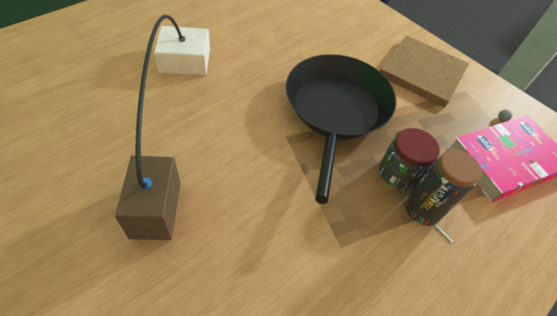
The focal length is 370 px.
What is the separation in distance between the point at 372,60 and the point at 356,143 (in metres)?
0.280

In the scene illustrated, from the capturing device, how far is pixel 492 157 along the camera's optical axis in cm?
73.5

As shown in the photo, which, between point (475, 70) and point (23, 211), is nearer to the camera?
point (23, 211)

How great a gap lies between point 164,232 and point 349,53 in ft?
2.073

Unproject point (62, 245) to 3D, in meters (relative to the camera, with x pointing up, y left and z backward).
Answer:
(-0.140, 0.348, -0.595)

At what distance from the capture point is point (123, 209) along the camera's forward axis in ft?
1.788

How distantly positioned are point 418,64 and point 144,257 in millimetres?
748

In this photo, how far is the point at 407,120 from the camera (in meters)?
0.822

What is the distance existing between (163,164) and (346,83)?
18.74 inches

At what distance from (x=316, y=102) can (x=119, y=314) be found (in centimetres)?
55.2

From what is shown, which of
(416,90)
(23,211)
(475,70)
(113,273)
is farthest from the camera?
(475,70)

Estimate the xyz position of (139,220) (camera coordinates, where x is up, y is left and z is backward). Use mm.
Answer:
(-94, 208, -552)

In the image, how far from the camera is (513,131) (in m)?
0.782

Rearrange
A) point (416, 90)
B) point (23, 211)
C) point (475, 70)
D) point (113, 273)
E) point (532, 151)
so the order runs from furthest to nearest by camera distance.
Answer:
1. point (475, 70)
2. point (416, 90)
3. point (532, 151)
4. point (23, 211)
5. point (113, 273)

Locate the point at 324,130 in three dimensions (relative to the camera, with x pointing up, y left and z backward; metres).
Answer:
(0.054, -0.091, -0.727)

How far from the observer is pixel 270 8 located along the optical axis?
1.020 m

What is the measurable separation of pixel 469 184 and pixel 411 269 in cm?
17.5

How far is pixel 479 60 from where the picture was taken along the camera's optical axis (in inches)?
84.08

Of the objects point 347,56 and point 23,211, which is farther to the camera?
point 347,56

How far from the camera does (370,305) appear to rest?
584mm

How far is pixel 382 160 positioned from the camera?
2.347 ft

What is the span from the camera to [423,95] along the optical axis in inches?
33.97
